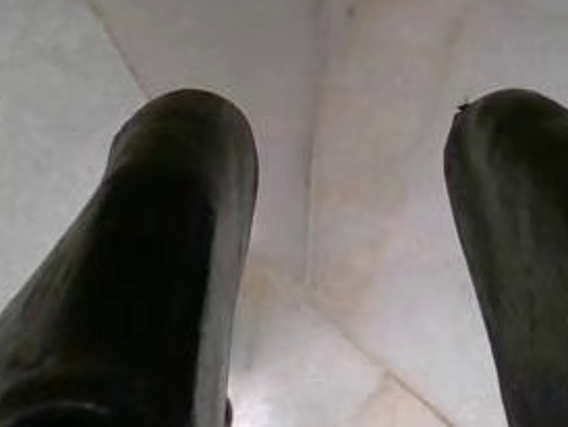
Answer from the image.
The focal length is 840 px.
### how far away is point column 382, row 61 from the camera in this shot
653 mm

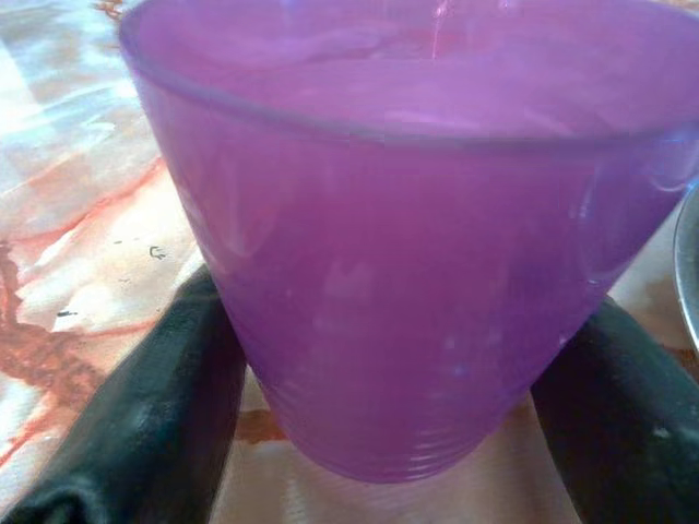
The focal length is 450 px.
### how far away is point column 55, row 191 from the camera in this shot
174 mm

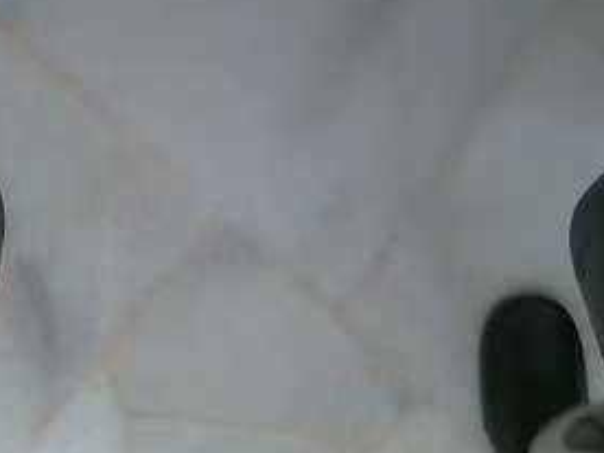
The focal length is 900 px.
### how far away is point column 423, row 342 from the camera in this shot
634 mm

